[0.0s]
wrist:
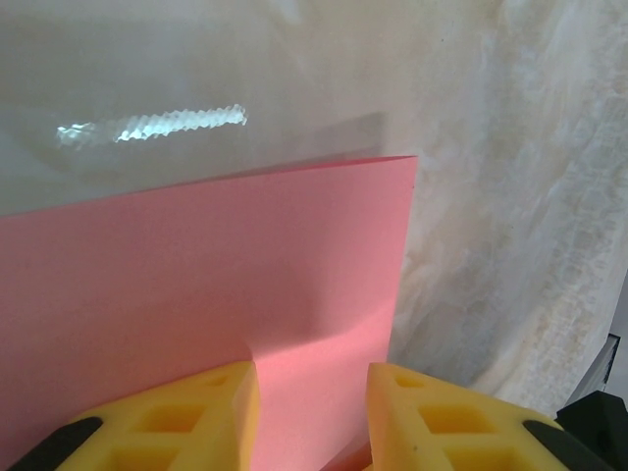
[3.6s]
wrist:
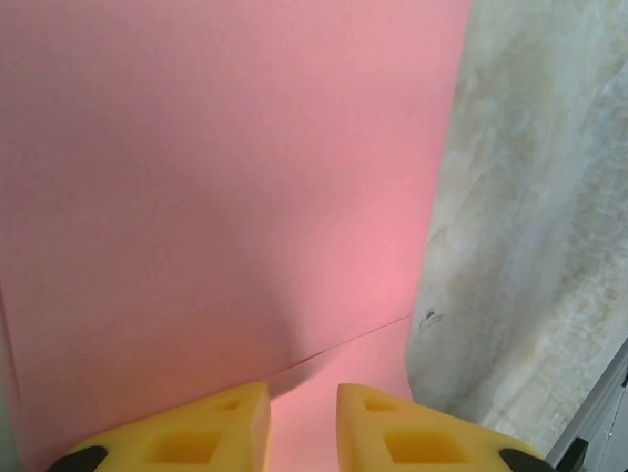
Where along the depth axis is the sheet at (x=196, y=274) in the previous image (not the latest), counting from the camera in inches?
2.9
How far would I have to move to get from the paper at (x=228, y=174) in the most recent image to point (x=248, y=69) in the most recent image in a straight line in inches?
0.7
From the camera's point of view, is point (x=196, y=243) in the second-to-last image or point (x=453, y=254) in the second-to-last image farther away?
point (x=453, y=254) in the second-to-last image
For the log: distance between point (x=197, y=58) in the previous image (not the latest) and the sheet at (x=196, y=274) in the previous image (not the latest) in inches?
1.5
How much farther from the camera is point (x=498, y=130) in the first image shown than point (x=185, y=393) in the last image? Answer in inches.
2.6
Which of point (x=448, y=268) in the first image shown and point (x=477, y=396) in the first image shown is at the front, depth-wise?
point (x=477, y=396) in the first image shown
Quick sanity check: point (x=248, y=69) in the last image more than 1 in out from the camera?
yes
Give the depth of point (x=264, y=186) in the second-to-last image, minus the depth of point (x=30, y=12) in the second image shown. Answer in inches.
1.3
